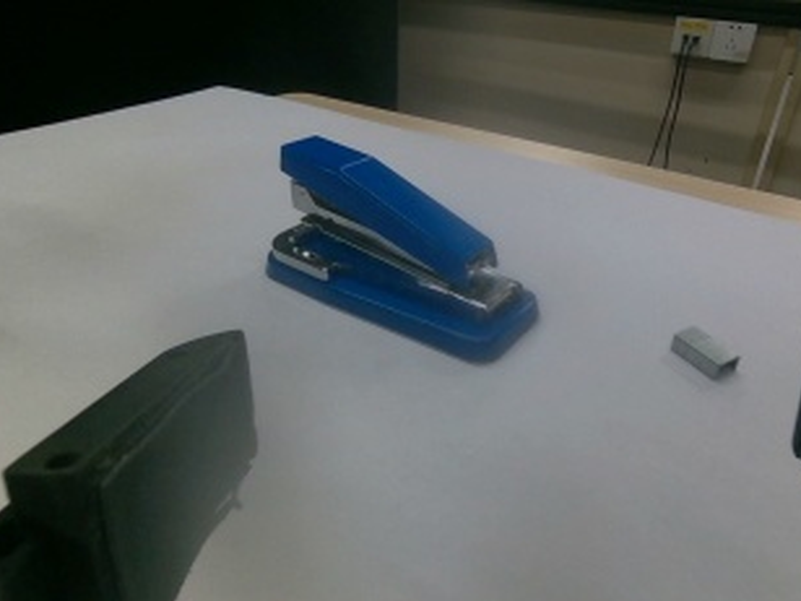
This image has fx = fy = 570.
Determine whether the blue top cover near (370, 196) is narrower than 13mm. (yes/no) no
The blue top cover near (370, 196) from the blue stapler near (378, 253), distance? 26mm
Could a parallel gripper set to 26mm close around the blue stapler near (378, 253)? (yes/no) no
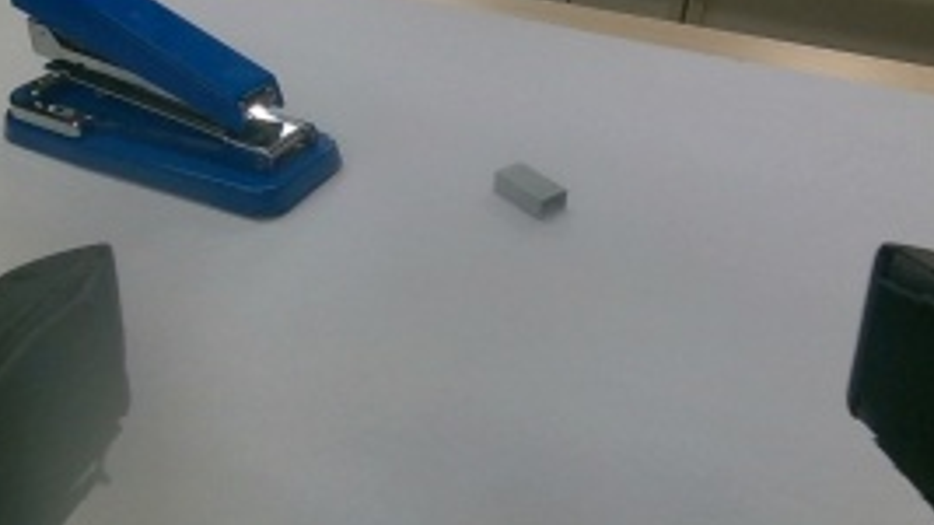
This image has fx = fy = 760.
The blue stapler near (152, 106) from the blue top cover near (89, 5), distance? 41mm
